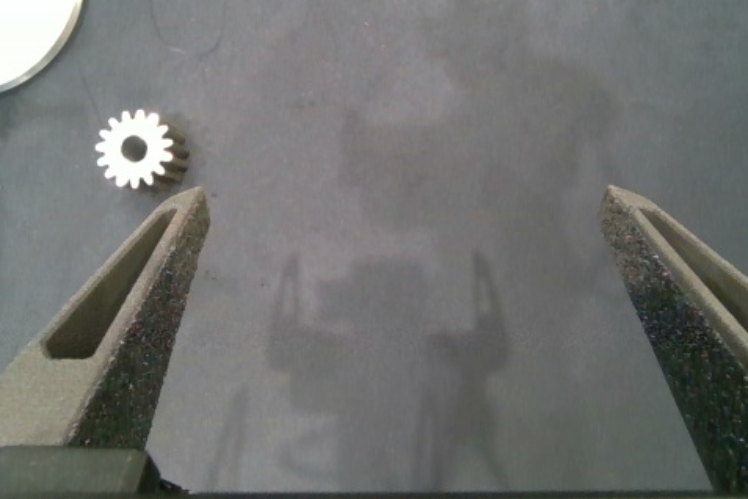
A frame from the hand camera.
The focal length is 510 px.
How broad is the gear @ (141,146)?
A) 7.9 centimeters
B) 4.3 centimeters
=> B
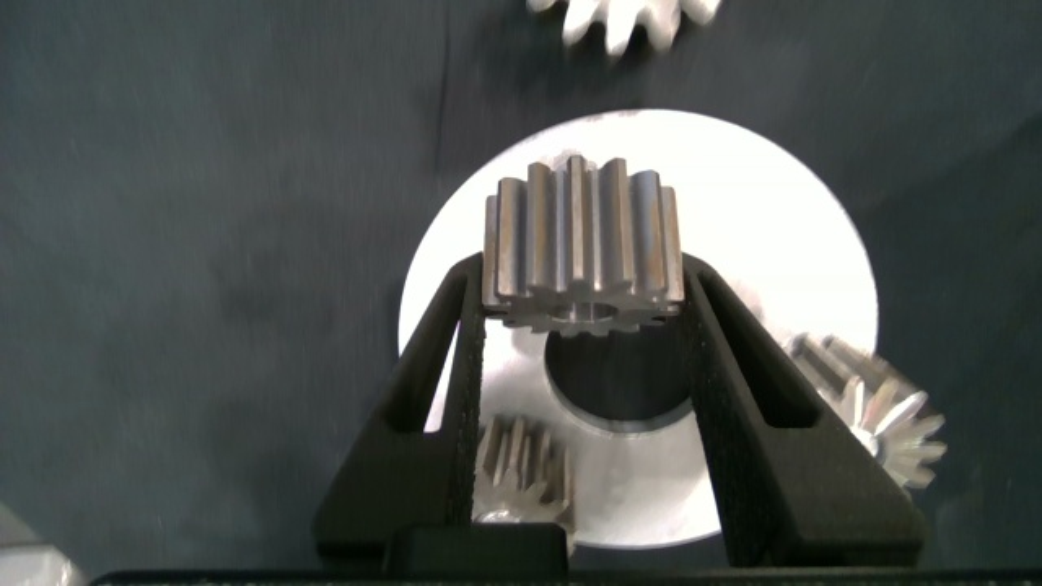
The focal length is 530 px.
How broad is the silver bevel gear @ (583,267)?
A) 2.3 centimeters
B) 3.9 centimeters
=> B
